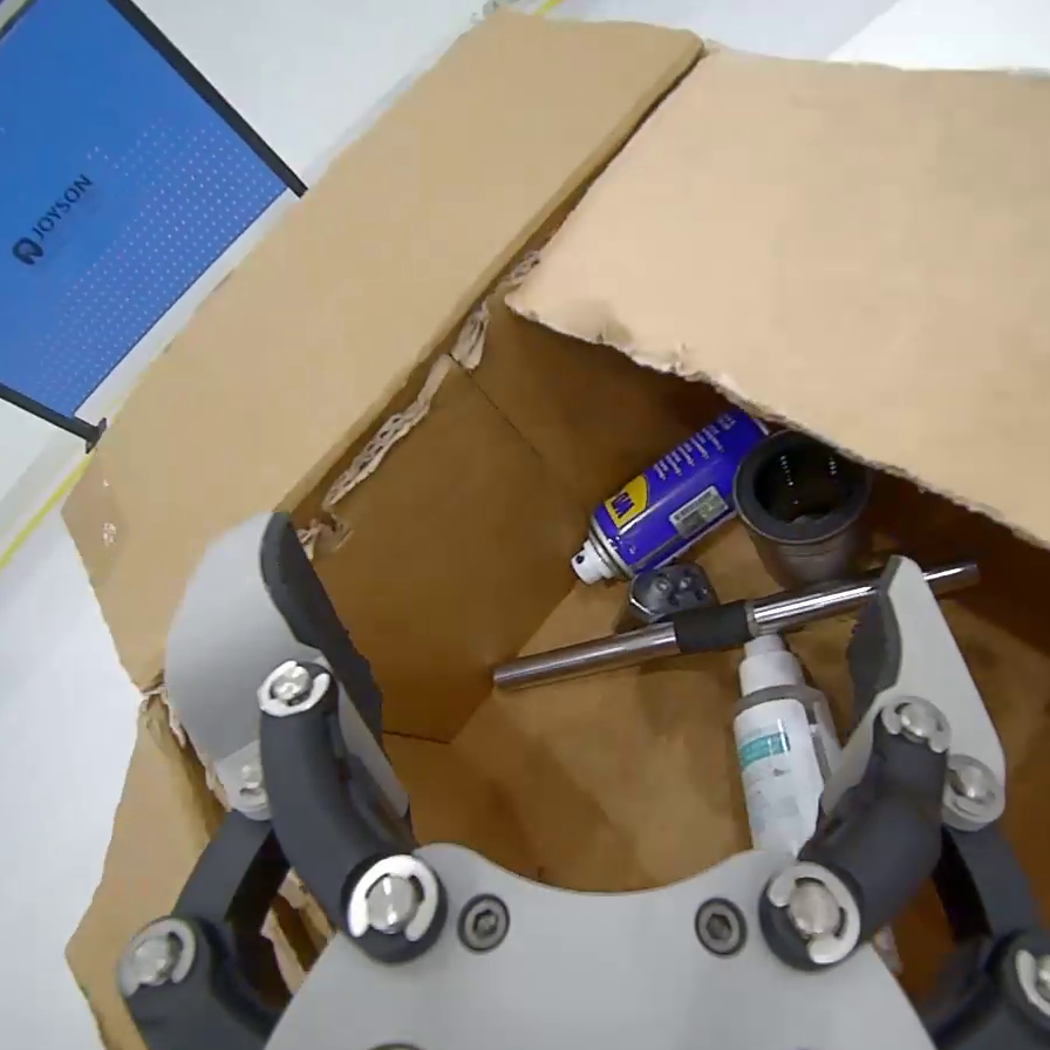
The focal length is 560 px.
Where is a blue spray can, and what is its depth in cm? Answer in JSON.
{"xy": [663, 499], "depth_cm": 26.4}
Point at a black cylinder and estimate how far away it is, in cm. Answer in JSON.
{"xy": [806, 499], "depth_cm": 22.9}
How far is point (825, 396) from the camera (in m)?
0.137
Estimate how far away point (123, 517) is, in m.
0.216
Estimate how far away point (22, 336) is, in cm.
208.8
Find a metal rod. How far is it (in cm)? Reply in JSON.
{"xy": [620, 654], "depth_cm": 26.7}
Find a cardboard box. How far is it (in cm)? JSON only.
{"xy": [924, 252], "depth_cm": 14.0}
